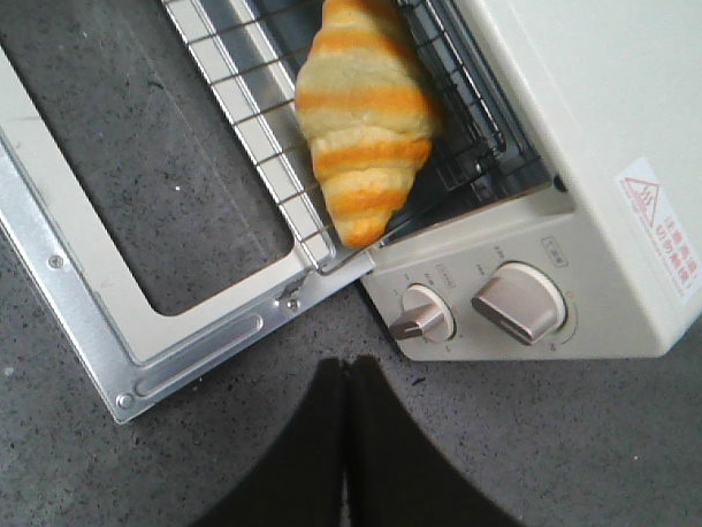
Is the spot at pixel (574, 434) in excess of 700 mm from the lens?
No
Is the spot at pixel (384, 58) in excess of 100 mm from the lens?
Yes
Is the spot at pixel (641, 379) in excess of 1100 mm from the lens?
No
Is the spot at pixel (604, 258) in excess of 400 mm from the lens?
No
Is the spot at pixel (635, 155) in excess of 400 mm from the lens?
No
Is the spot at pixel (173, 82) in excess of 100 mm from the lens?
Yes
